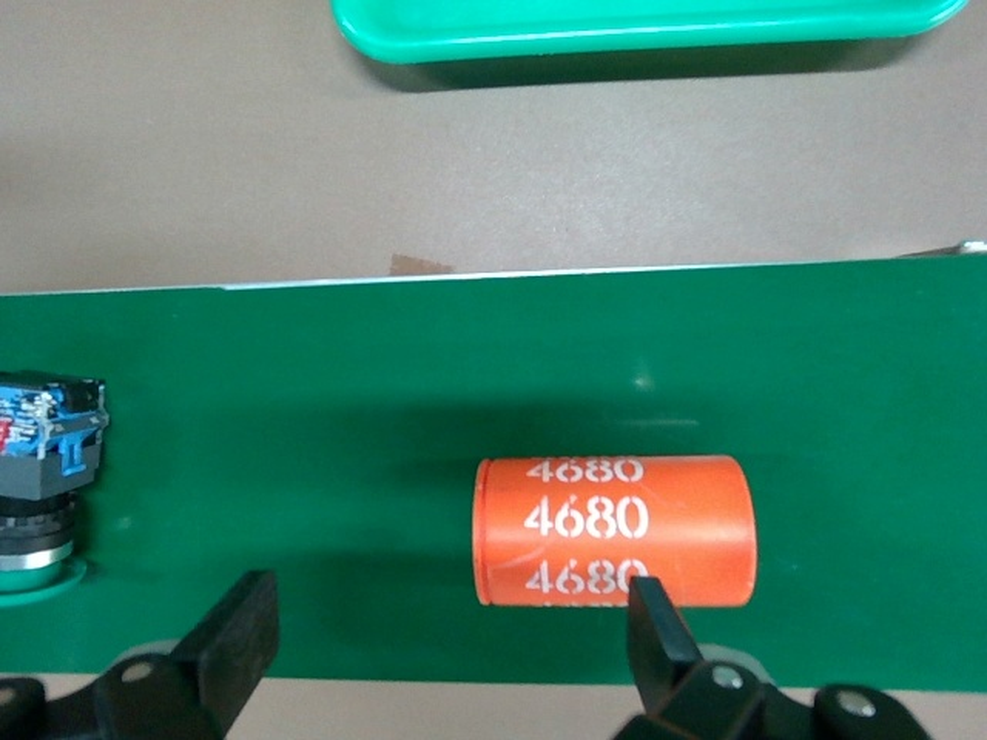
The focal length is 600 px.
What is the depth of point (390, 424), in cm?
21.3
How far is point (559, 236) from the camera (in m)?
0.27
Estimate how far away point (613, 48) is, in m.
0.24
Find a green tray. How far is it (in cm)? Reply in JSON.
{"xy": [398, 31], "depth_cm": 25.1}
